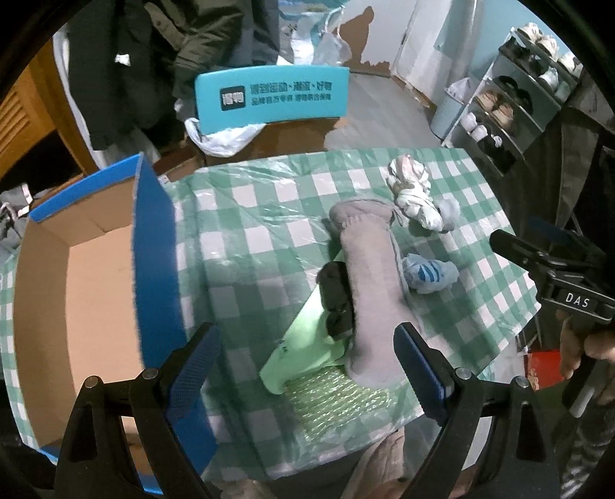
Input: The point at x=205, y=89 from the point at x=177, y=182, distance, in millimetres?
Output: 226mm
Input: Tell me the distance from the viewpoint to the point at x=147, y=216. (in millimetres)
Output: 182mm
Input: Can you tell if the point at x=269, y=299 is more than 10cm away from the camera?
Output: yes
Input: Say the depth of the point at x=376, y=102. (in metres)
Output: 1.134m
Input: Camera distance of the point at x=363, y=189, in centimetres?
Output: 34.5cm
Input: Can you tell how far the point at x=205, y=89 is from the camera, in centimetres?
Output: 33.9cm
